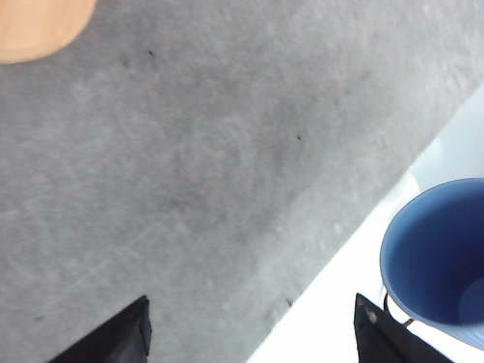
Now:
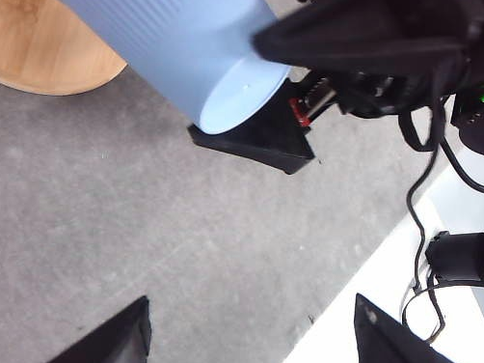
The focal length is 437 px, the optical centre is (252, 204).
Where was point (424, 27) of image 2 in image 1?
moved
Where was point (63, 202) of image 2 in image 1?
[13, 183]
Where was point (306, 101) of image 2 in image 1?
moved
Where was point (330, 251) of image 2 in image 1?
[309, 231]
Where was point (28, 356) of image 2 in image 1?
out of view
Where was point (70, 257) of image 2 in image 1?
[24, 243]
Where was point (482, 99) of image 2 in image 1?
moved
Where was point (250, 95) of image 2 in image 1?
moved
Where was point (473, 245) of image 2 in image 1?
hidden
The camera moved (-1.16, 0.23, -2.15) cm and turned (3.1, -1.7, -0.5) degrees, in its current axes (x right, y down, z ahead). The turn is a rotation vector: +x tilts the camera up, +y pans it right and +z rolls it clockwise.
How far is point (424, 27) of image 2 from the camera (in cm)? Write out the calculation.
In image 1: it moved, so can't triangulate
Depth by eye ≈ 17.7 cm
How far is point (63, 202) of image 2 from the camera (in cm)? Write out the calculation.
In image 1: (13, 183)
Lens distortion: small
With the camera's turn undone = (13, 183) rotated by (-3.1, 1.7, 0.5) degrees = (30, 205)
Parallax in x = 30 - 63 = -33 px
Pixels from centre = 30 - 252 = -222 px
Depth = (focal length × move right - pixels from centre × move ahead) / parallax = (437 × (-1.16) - (-222) × (-2.15)) / (-33) = (-506.92 - 477.3) / (-33) = -984.22 / (-33) = 29.8 cm
